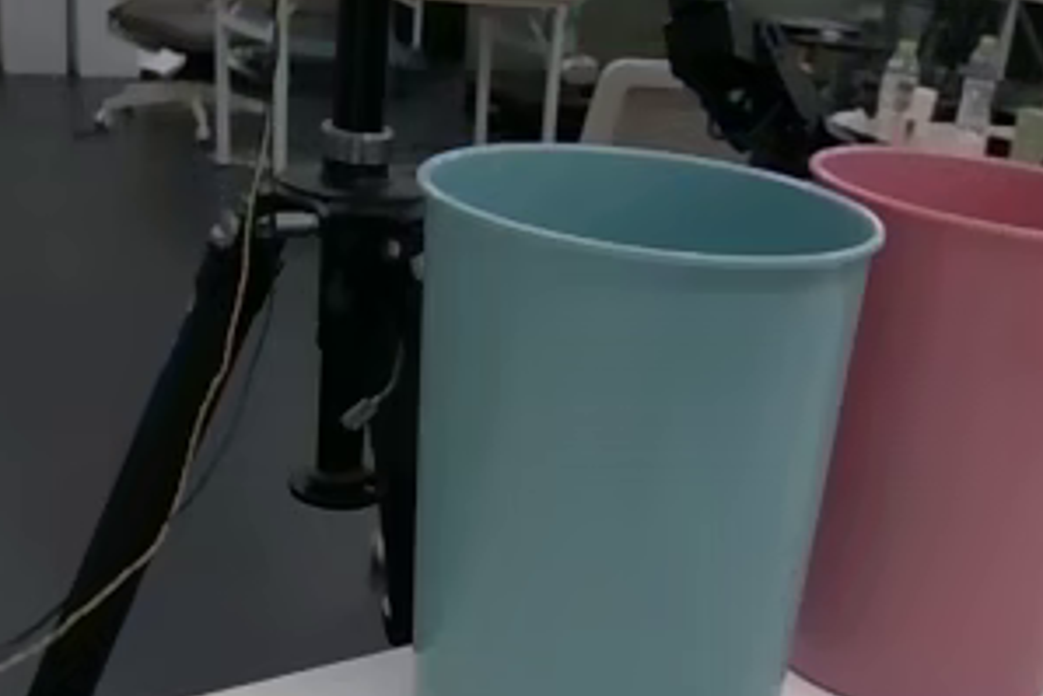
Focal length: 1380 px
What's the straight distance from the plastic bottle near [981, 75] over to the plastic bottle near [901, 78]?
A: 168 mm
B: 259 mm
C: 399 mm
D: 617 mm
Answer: C
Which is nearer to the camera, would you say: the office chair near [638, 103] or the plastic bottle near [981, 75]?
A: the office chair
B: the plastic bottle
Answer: A
